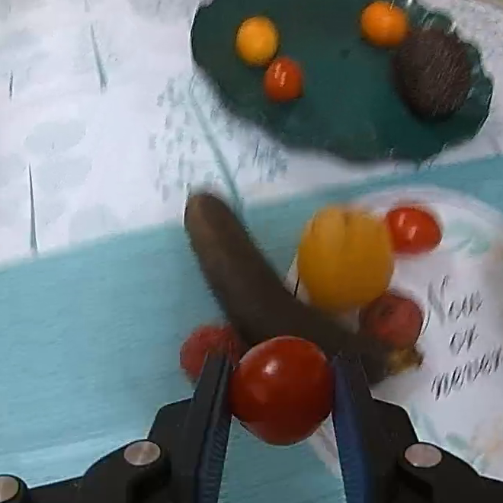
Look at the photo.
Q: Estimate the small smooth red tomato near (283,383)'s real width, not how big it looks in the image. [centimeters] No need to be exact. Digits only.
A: 3
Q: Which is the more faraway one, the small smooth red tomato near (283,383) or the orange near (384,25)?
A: orange
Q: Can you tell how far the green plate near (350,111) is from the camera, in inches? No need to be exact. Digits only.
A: 13
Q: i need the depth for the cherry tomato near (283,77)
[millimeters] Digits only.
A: 307
